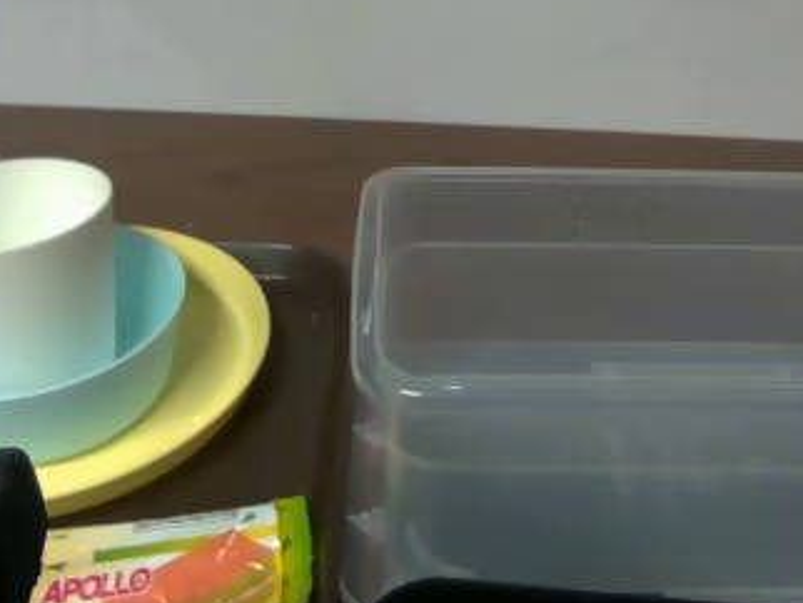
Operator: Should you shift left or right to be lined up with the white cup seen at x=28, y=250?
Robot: Left
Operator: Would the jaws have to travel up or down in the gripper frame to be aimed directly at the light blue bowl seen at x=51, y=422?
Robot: Down
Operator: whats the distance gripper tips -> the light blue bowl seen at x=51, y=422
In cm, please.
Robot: About 23.5 centimetres
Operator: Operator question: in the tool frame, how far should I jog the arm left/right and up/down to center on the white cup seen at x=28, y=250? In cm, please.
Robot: Left by 13.7 centimetres, down by 5.2 centimetres
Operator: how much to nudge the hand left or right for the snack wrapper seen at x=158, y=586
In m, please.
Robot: Left by 0.086 metres
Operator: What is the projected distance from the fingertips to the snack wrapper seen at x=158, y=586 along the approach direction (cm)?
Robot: About 11.4 centimetres
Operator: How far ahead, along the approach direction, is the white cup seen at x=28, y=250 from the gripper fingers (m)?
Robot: About 0.175 metres
